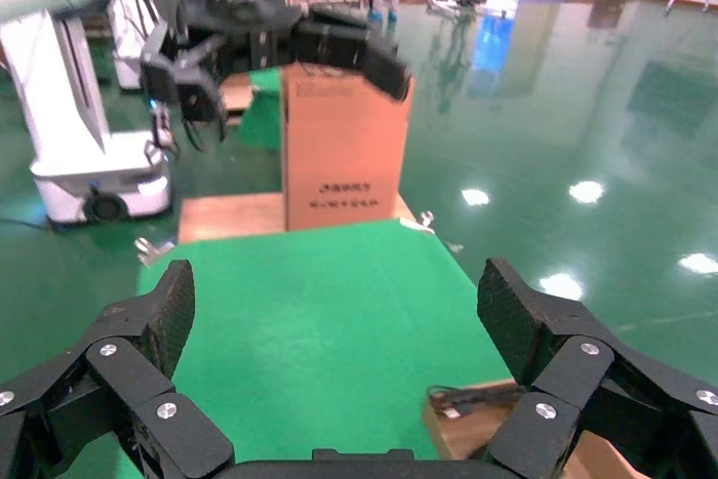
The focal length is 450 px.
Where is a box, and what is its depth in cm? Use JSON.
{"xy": [345, 120], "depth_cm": 133.8}
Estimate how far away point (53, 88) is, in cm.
175.7
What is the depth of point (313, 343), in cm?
70.0
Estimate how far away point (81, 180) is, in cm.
189.9
